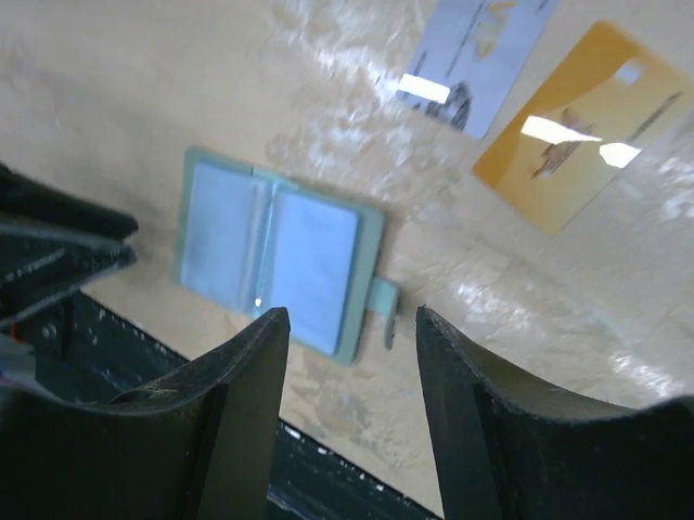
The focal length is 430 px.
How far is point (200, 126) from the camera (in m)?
0.293
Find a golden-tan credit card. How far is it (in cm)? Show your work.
Pixel: (613, 94)
Opposite edges: (539, 90), (626, 164)
Apparent size = √((626 − 539)² + (164 − 90)²) = 114 px
Real size ≈ 5.2 cm
Distance = focal length × real size / apparent size = 430 × 5.2 / 114 = 19.6 cm
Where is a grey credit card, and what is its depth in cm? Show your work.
Pixel: (475, 46)
Opposite edges: (428, 23), (519, 72)
Apparent size = √((519 − 428)² + (72 − 23)²) = 103 px
Real size ≈ 5.3 cm
Distance = focal length × real size / apparent size = 430 × 5.3 / 103 = 22.1 cm
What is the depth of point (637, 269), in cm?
20.0
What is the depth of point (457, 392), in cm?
9.4
